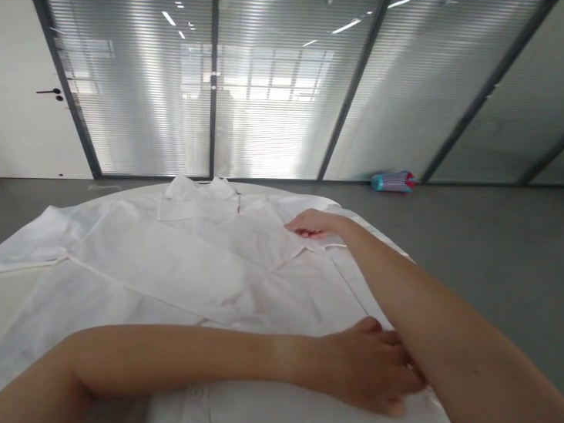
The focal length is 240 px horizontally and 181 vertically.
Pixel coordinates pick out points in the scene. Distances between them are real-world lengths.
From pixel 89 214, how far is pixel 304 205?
0.522m

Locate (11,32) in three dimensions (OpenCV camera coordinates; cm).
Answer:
(-172.6, -153.6, 108.0)

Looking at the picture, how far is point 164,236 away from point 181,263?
99 mm

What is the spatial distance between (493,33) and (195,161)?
372.8 cm

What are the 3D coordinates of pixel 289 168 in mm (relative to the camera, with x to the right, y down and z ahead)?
(86, -741, 3148)

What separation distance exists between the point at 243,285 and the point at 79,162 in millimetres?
2430

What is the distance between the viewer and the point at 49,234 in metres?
0.406

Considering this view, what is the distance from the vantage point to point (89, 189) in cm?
171.6

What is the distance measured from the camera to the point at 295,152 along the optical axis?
3107mm

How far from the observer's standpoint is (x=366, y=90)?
6.653 feet

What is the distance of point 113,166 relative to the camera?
125.29 inches

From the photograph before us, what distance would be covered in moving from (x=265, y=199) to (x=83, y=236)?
1.425ft

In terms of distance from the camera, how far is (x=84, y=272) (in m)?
0.361

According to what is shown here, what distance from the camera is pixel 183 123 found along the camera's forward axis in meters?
3.952

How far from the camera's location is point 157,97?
2986 millimetres

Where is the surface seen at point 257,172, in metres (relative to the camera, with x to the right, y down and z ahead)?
(-0.345, -0.722, 3.345)

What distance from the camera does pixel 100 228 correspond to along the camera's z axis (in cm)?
44.6
